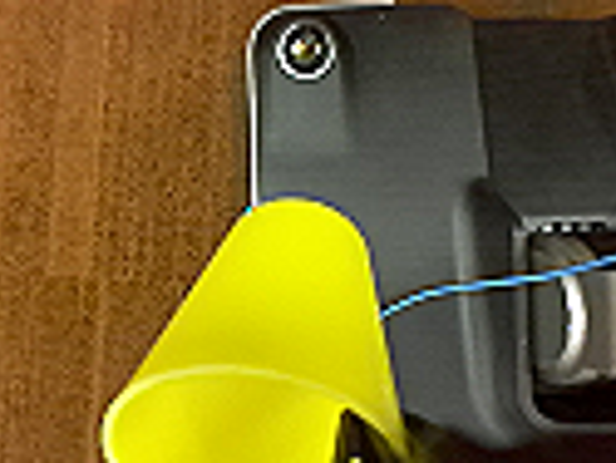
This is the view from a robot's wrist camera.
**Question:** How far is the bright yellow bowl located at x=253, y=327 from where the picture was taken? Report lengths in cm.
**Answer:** 10.9 centimetres

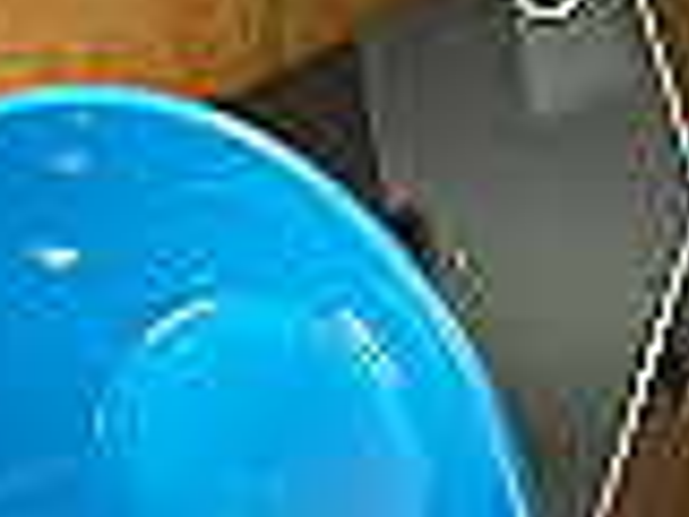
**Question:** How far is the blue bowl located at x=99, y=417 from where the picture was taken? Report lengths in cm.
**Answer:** 21.1 centimetres

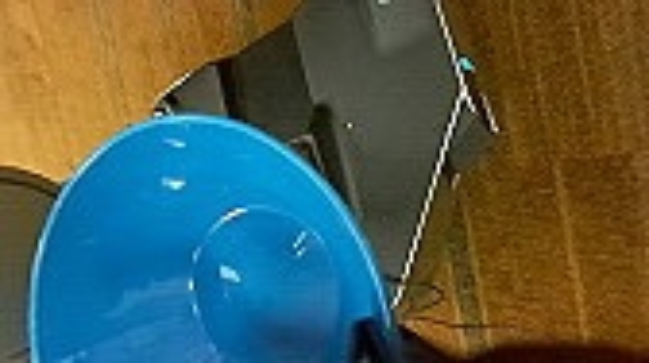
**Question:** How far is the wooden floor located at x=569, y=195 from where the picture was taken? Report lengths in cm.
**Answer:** 68.0 centimetres

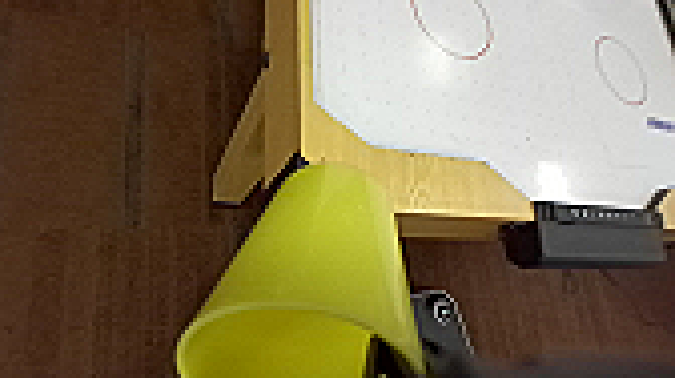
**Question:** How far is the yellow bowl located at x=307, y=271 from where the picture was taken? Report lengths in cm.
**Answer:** 11.8 centimetres

